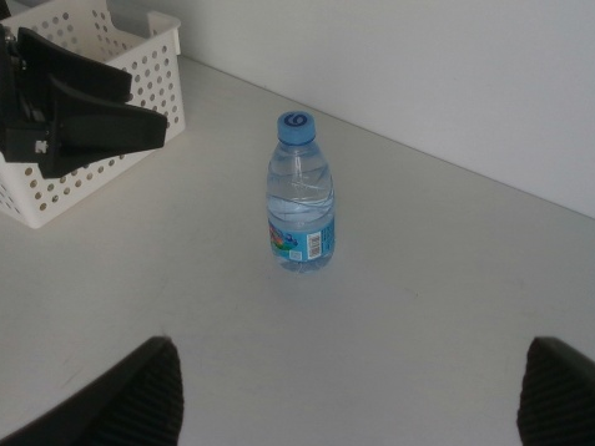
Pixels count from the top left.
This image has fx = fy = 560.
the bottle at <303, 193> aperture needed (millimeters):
58
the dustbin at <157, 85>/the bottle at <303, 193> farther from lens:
dustbin
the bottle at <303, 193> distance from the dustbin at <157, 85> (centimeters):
30
